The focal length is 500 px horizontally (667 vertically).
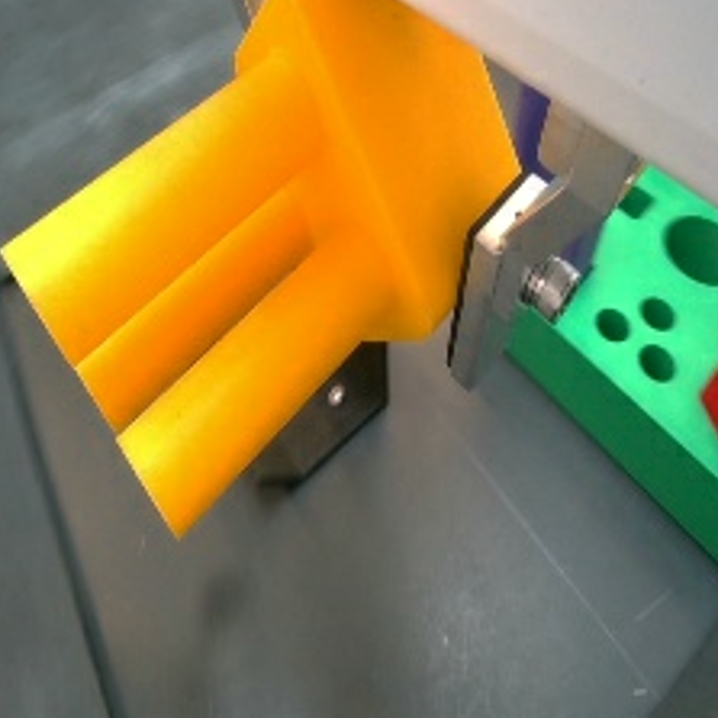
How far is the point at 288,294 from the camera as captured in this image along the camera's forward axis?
0.372ft

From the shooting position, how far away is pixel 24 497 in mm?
337

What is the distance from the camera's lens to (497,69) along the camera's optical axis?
558 millimetres

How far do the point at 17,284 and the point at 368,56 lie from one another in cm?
46.3

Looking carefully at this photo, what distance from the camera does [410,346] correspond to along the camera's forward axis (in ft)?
1.293

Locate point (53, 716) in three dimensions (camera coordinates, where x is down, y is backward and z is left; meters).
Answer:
(0.143, -0.265, 0.162)

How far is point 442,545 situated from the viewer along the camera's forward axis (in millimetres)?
322

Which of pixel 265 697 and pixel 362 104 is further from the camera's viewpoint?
pixel 265 697

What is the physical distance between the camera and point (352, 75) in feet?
0.351

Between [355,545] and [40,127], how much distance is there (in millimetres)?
406

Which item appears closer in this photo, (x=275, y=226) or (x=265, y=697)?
(x=275, y=226)

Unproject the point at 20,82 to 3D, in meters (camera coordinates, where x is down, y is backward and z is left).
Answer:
(-0.189, -0.451, 0.308)

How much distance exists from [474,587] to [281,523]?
128 millimetres

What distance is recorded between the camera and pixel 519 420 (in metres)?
0.360

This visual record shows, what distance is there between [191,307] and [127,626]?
0.871ft

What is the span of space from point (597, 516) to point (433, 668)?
0.130 metres

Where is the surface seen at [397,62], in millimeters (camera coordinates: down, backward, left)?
(-51, -115, -9)

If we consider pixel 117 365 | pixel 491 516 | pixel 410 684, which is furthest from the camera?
pixel 491 516

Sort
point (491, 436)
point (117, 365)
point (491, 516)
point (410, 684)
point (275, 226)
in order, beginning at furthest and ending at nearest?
point (491, 436) > point (491, 516) > point (410, 684) > point (275, 226) > point (117, 365)

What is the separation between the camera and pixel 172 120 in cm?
49.6

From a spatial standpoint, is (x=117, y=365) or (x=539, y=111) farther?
(x=539, y=111)

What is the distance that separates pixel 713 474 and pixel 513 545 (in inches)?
4.54

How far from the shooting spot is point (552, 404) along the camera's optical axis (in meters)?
0.364
